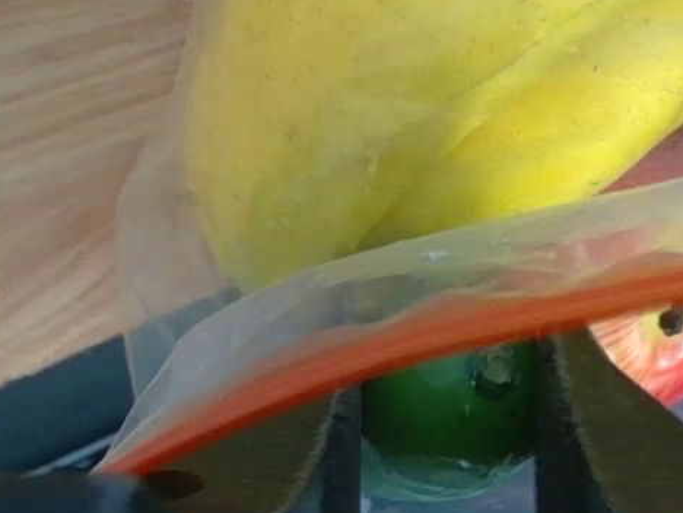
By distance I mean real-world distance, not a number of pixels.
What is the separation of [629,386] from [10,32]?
21.5 cm

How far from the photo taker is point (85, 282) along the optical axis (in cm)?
28.9

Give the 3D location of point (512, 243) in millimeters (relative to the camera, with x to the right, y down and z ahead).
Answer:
(21, -2, 114)

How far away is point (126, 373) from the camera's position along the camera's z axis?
0.30 metres

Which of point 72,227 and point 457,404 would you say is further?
point 72,227

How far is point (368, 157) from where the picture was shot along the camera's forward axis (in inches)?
5.04

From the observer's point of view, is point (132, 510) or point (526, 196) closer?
point (132, 510)

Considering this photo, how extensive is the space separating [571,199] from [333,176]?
3.2 centimetres

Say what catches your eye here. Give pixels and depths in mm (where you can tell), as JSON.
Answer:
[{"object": "green vegetable", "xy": [450, 428], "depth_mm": 122}, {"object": "red apple", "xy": [682, 329]}]

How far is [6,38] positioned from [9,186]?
40mm

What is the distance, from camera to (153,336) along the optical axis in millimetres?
294

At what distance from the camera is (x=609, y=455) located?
8.2cm

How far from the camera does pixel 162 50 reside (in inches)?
11.05

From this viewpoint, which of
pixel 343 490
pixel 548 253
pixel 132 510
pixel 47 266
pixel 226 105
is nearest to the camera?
pixel 132 510

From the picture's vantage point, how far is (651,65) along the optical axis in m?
0.12

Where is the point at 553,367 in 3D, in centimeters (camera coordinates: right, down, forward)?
(2.4, 1.3, 10.7)

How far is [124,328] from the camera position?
296mm

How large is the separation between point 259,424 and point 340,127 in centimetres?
4.9
